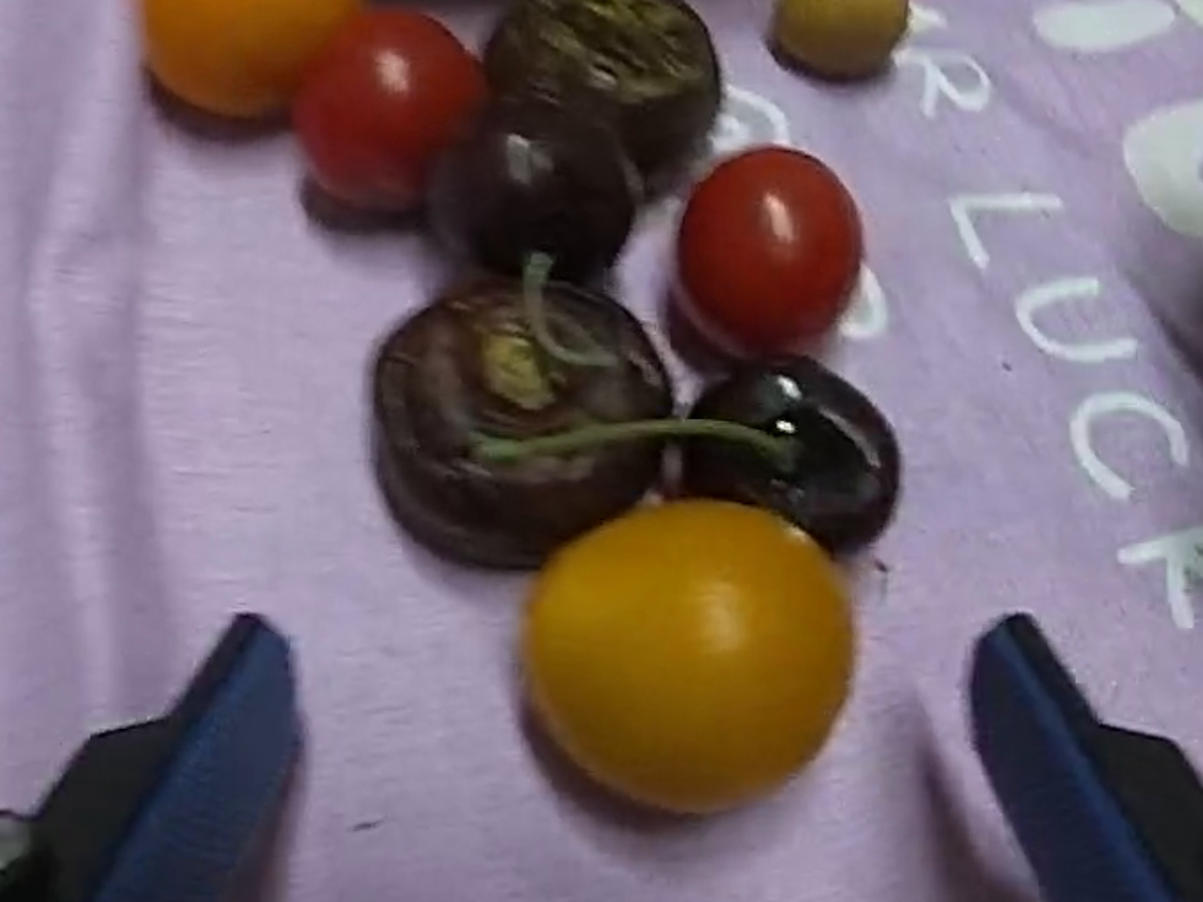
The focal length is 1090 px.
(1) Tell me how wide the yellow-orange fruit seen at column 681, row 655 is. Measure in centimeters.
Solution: 3.7
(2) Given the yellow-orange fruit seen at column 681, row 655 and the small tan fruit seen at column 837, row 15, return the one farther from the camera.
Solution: small tan fruit
